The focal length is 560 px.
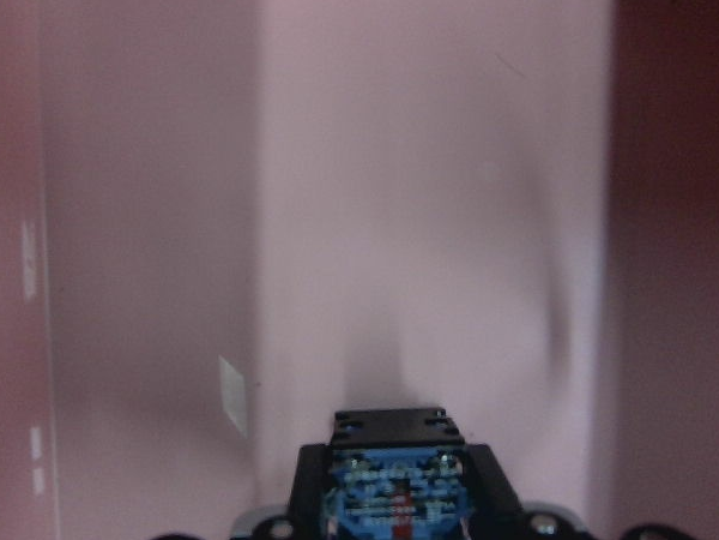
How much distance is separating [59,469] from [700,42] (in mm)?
216

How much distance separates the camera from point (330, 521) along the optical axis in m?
0.13

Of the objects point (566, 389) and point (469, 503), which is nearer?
point (469, 503)

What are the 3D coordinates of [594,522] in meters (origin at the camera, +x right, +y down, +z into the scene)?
(0.070, 0.075, 0.166)

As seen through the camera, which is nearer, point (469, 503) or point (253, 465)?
point (469, 503)

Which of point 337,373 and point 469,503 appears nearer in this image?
point 469,503

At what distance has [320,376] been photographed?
0.16 m

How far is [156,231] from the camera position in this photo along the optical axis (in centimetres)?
15.1

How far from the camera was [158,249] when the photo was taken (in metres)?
0.15

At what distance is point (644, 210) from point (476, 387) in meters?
0.07

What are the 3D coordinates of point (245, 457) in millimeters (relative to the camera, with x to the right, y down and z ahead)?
(-33, 54, 159)

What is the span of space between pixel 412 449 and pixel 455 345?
1.49 inches

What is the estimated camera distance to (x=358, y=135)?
0.15m

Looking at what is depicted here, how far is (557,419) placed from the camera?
16.2cm

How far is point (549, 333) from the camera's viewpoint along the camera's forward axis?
160mm

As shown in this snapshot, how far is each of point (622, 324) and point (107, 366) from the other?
5.77 inches

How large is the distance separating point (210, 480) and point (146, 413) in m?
0.03

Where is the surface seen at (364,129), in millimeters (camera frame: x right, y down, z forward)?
(1, -38, 152)

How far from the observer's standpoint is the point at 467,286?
157mm

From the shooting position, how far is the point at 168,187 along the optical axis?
0.495 feet

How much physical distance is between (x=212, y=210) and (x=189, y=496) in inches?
3.23
